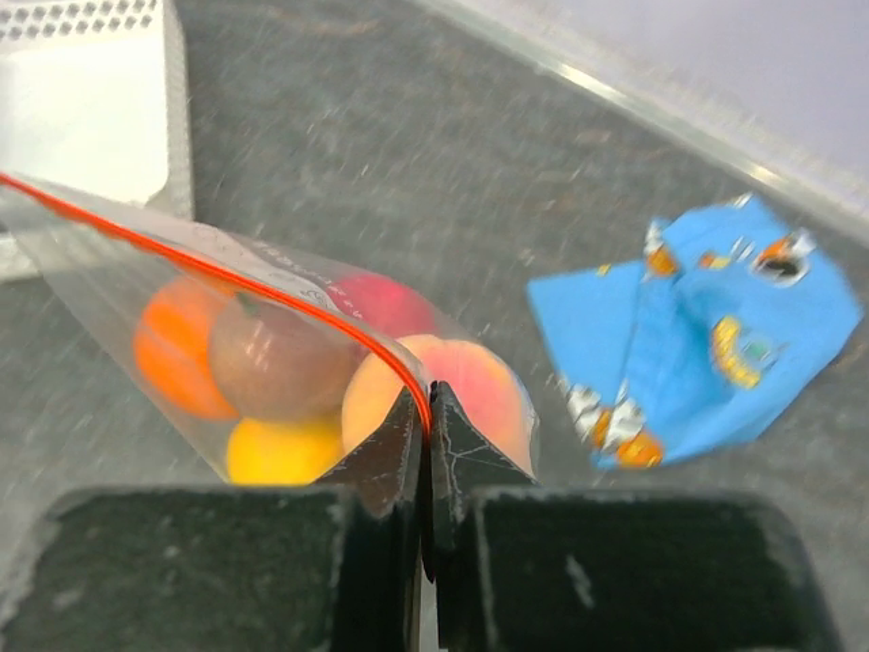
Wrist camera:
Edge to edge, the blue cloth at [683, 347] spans 0.23 m.
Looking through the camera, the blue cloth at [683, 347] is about 0.41 m away.
